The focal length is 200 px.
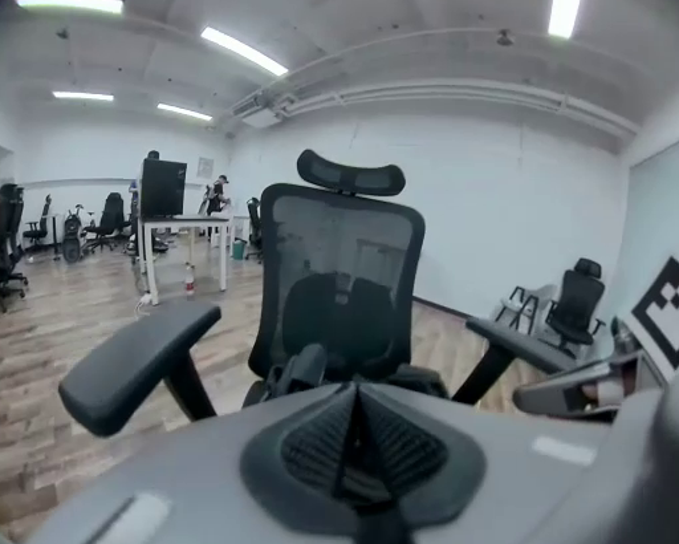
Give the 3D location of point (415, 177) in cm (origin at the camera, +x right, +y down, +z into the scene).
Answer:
(103.5, -132.1, 252.1)

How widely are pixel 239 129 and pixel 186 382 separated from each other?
6.788 meters

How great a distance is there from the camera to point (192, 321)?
0.222m

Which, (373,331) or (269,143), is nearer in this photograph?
(373,331)

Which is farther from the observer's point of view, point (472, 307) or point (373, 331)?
point (472, 307)

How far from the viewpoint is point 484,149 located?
1.979m

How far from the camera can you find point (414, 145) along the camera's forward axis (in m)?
2.479

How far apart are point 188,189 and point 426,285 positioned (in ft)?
19.968

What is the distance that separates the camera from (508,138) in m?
1.781

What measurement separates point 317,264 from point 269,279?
0.451 ft

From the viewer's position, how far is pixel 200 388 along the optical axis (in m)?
0.260

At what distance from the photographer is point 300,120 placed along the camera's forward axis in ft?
11.793

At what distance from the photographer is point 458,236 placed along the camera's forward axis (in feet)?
7.522

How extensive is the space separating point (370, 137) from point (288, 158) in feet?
6.011

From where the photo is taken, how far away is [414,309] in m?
2.368

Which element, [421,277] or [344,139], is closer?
[421,277]

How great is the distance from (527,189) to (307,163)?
8.840 feet

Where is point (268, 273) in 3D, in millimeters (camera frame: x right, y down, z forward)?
(-191, 4, 527)

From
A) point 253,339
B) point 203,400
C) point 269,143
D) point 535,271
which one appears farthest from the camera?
point 269,143

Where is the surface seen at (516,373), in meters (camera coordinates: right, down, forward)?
(1.508, 0.858, 1.229)

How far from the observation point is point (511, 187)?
1.865 meters

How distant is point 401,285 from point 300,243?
1.085ft

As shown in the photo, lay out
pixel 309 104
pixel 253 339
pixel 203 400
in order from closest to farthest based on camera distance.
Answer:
pixel 203 400 → pixel 253 339 → pixel 309 104
